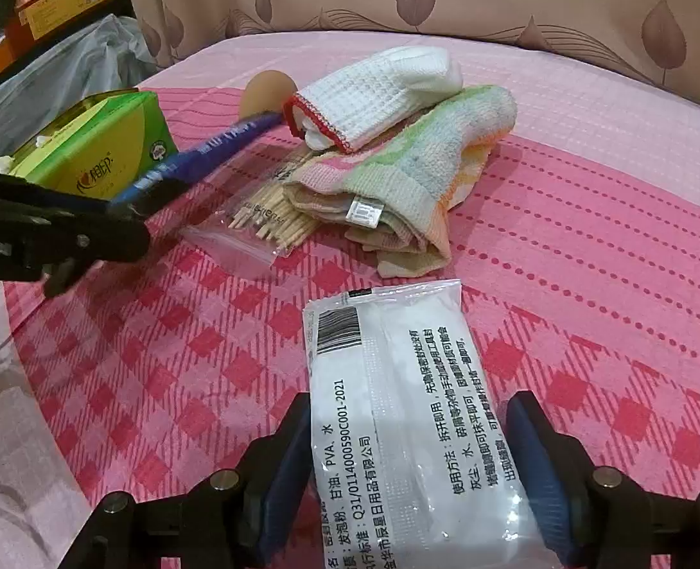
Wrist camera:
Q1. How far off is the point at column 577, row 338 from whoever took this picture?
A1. 125 millimeters

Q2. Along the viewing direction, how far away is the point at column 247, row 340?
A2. 150 millimeters

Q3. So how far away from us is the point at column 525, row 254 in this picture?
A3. 155 millimeters

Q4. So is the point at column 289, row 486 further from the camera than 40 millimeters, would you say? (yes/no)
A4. yes

